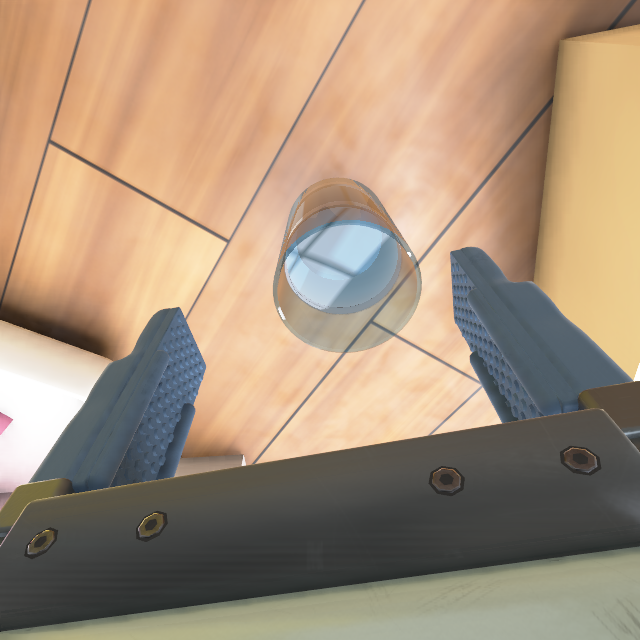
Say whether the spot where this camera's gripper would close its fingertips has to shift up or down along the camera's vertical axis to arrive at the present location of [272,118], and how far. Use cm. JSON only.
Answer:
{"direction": "up", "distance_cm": 11.7}

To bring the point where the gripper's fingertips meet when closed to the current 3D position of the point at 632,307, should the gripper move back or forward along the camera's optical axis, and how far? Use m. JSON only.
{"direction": "forward", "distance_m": 0.036}

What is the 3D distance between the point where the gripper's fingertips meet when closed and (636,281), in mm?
142

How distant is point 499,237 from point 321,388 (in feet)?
0.594

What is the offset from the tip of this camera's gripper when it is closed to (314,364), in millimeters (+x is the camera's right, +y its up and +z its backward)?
(-4, -39, -193)

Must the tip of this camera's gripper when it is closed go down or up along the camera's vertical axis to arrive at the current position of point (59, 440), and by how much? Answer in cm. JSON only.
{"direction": "down", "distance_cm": 3.1}

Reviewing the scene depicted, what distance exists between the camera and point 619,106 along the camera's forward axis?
0.184m

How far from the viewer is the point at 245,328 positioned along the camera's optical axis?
12.87 inches

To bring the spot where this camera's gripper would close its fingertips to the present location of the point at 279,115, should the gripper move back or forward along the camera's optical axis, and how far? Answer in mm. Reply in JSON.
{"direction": "forward", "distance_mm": 96}

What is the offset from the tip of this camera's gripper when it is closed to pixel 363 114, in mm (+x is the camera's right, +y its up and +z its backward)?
(26, 119, -97)

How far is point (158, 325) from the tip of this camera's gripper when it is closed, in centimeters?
5.5

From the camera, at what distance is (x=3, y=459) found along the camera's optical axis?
35.8 cm

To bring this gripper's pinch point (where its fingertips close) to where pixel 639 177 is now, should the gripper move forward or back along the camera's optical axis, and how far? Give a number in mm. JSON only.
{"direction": "forward", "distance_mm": 22}

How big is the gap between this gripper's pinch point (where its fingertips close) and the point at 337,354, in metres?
0.191

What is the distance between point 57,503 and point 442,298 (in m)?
0.285

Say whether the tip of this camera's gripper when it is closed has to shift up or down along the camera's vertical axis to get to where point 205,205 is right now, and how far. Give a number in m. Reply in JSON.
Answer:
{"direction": "up", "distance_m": 0.072}

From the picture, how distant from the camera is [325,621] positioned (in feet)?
0.152

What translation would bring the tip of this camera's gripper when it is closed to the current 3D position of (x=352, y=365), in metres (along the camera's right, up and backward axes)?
(0.027, -0.040, -0.194)

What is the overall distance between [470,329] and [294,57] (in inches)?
7.52

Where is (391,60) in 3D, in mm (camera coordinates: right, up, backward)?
(40, 145, -237)
